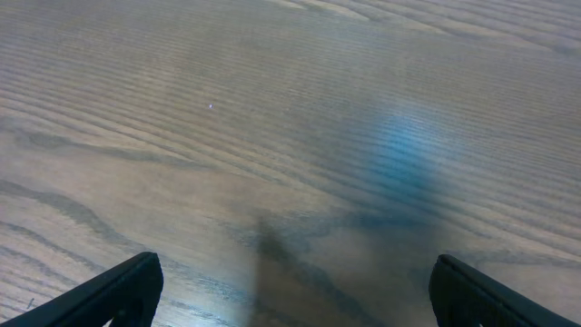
(1) From where the camera stands, is the spot at pixel (144, 248) or the spot at pixel (561, 99) closer? Tell me briefly.
Solution: I'd say the spot at pixel (144, 248).
(2) Say the depth of the spot at pixel (104, 207). Measure in metres. Tell me briefly.
Solution: About 0.200 m.
(3) So how far is the spot at pixel (144, 248) from the spot at pixel (179, 263) (metres)? Tell me briefly.
Solution: roughly 0.026 m
(4) How far is the spot at pixel (103, 137) from where the picture was taken (metres)? Tell me briefly.
Solution: I'd say 0.225 m.
(5) Is the spot at pixel (525, 76) or the spot at pixel (179, 263) the nearer one? Tell me briefly.
Solution: The spot at pixel (179, 263), I think.
(6) depth from camera for the spot at pixel (515, 234)
Measure in metres. Tell me briefly.
Solution: Roughly 0.184 m.
(7) distance from the spot at pixel (104, 207) to the spot at pixel (525, 76) (metres)? Tell me briefly.
Solution: Just about 0.338 m.
